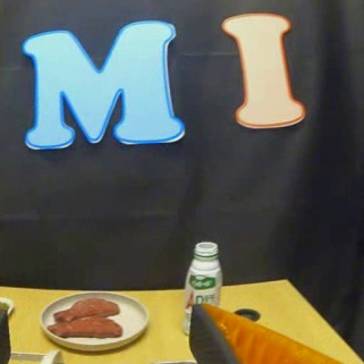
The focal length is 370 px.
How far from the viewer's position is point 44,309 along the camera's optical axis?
2.100 ft

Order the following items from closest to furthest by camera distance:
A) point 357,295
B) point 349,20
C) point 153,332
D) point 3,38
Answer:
point 153,332, point 3,38, point 349,20, point 357,295

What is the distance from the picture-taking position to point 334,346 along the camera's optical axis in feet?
1.811

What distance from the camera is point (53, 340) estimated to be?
1.789 ft

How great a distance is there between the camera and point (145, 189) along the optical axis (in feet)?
2.603

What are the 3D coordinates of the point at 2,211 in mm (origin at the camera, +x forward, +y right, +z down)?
(746, -389, 79)

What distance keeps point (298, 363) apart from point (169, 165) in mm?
704

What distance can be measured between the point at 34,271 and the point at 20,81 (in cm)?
49.3

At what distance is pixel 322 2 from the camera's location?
2.595 feet

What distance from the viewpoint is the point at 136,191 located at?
0.790m

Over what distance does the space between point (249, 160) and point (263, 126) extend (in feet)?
0.306

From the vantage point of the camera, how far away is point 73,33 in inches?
28.19

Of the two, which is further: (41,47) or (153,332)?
(41,47)

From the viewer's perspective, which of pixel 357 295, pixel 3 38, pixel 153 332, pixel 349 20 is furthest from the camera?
pixel 357 295

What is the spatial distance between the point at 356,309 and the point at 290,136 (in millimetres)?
562

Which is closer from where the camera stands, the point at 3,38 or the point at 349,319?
the point at 3,38

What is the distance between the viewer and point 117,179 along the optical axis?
2.559ft

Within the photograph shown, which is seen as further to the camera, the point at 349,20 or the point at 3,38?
the point at 349,20

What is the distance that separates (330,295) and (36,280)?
0.760m

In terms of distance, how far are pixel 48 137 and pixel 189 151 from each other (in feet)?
1.000

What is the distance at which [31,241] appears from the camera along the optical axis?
30.20 inches

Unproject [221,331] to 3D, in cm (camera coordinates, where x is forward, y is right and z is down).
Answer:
(12.9, 1.7, 6.4)

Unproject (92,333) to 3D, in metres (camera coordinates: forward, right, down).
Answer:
(0.577, -0.141, 0.302)
